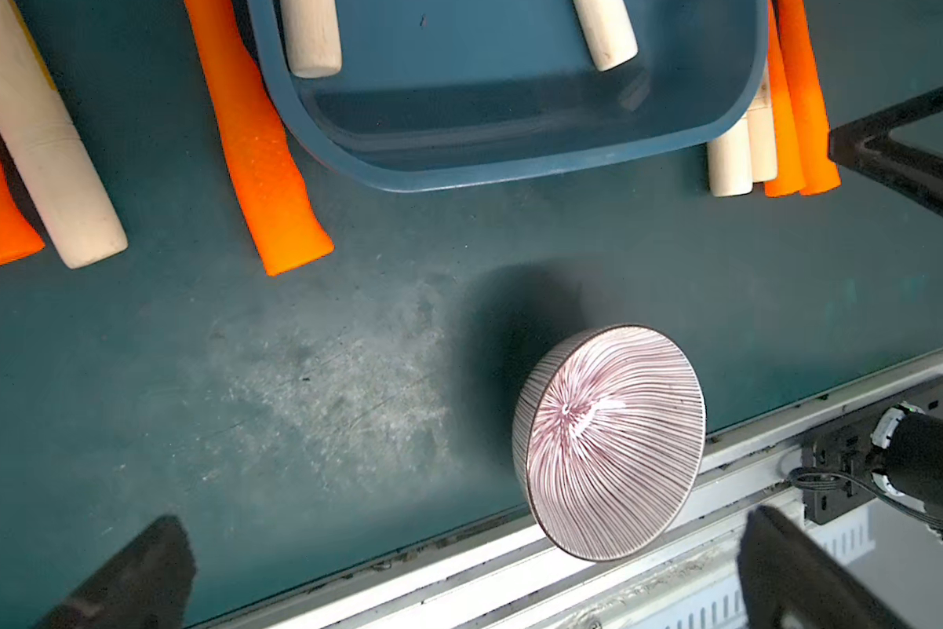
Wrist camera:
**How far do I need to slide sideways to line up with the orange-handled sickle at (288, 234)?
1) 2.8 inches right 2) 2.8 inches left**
2) 2.8 inches left

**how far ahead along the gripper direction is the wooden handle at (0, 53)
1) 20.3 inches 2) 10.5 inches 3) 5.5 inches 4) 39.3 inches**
3) 5.5 inches

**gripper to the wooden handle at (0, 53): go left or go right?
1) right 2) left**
2) left

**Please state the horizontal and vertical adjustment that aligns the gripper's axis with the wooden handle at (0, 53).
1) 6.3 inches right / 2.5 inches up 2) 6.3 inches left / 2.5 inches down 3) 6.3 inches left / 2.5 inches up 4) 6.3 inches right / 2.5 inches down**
3) 6.3 inches left / 2.5 inches up

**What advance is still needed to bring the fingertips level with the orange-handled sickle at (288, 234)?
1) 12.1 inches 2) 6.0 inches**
2) 6.0 inches

